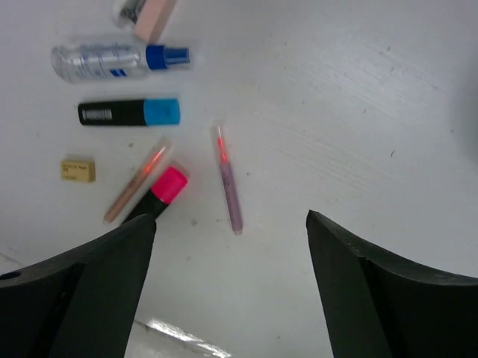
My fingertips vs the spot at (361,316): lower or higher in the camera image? In the camera image, the fingertips appear higher than the spot at (361,316).
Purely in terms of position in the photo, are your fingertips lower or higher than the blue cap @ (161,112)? In the photo, the fingertips appear lower than the blue cap @ (161,112).
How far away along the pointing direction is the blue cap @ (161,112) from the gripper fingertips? Estimated 0.155 meters.
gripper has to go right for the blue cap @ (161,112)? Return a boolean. false
